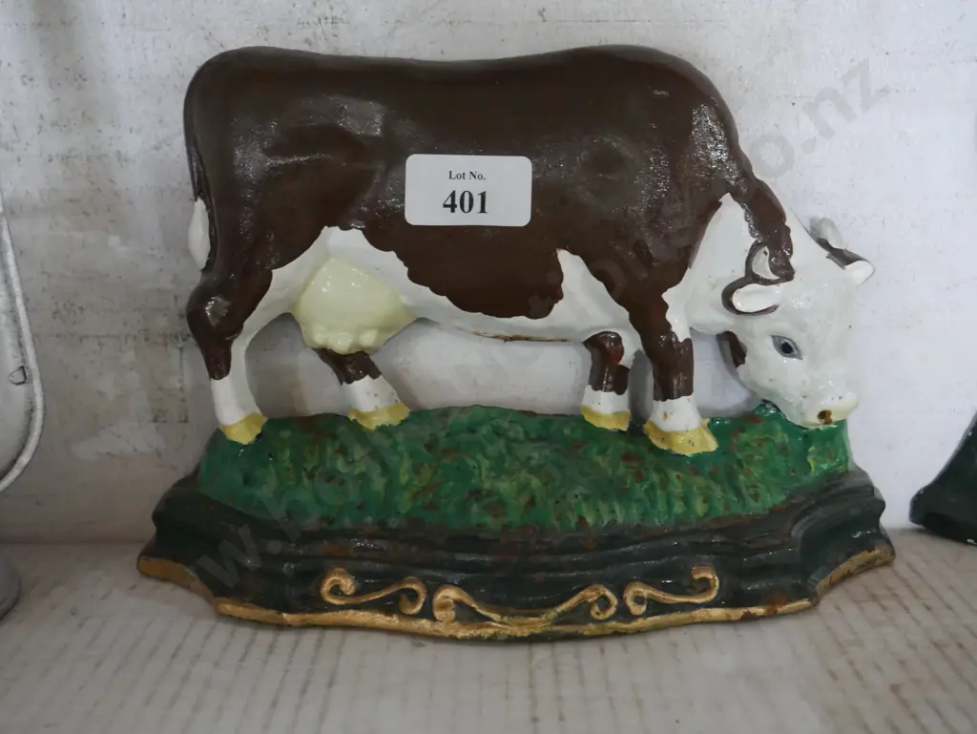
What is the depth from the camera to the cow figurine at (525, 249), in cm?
39.5
